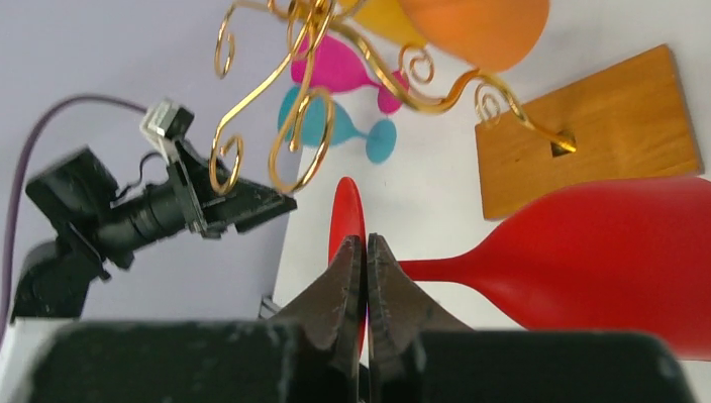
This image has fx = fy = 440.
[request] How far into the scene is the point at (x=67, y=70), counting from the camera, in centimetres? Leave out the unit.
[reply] 70.4
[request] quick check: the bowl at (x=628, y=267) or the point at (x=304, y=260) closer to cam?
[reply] bowl at (x=628, y=267)
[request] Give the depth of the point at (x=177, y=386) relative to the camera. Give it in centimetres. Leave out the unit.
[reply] 3.1
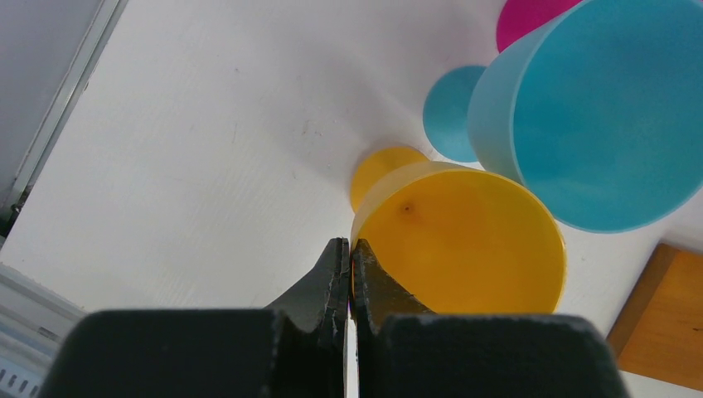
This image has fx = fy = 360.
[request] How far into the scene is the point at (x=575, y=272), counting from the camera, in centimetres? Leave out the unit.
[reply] 32.7
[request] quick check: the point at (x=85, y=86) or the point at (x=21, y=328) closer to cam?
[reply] point at (x=85, y=86)
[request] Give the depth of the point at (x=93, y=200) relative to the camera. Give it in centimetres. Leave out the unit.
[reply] 31.5
